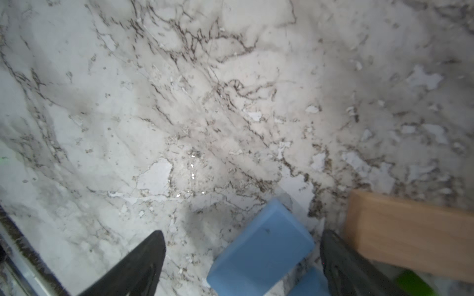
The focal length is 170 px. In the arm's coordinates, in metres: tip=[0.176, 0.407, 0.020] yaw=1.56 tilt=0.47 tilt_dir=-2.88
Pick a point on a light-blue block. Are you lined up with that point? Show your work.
Light-blue block: pixel (275, 242)
Spot straight below the gripper: (239, 241)
Offset right in the image ~ 0.020 m
Offset up in the image ~ 0.003 m
Image right, in the arm's axes = (cos(yaw), sin(yaw)) = (cos(1.56), sin(1.56)) = (0.011, 1.000)
Image up, in the arm's axes = (-sin(yaw), cos(yaw)) = (-1.000, 0.011)
Move = offset right * image right + offset up * image up = 0.020 * (0.011, 1.000) + 0.003 * (-1.000, 0.011) = (-0.003, 0.020) m
Goal = tip + move = (0.176, 0.407) + (-0.003, 0.020) = (0.173, 0.427) m
Length of the move = sqrt((-0.003)**2 + 0.020**2) = 0.02022 m
Lined up (within 0.02 m)? 0.02022 >= 0.02, so no
